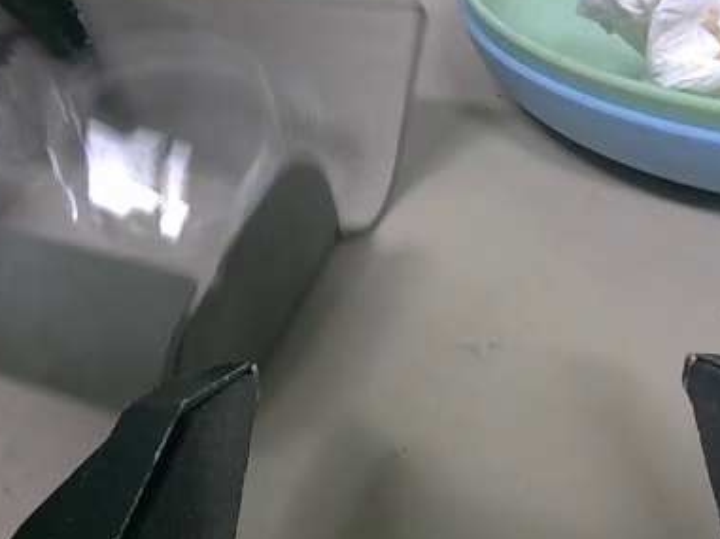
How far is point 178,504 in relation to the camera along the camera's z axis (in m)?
0.072

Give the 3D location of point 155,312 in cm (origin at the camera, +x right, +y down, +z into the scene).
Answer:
(-3.2, 0.7, 11.9)

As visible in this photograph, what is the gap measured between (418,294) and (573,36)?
4.25 inches

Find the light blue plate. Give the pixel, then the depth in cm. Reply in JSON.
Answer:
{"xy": [696, 140], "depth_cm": 14.8}

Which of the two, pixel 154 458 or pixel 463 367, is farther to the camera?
pixel 463 367

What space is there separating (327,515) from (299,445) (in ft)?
0.050

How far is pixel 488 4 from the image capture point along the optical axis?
213 mm

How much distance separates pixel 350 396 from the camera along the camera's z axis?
0.137m

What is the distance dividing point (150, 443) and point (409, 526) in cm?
5.7

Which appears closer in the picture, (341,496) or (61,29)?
(341,496)

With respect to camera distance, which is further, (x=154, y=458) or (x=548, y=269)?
(x=548, y=269)

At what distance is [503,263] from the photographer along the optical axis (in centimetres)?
16.0

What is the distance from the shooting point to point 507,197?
17.7 cm

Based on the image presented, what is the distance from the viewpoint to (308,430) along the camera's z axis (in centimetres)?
13.2

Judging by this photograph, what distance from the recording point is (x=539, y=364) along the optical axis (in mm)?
138

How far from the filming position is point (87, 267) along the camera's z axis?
0.127m

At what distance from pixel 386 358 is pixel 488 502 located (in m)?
0.036

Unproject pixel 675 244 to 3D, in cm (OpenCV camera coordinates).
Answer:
(6.9, -0.5, 15.9)
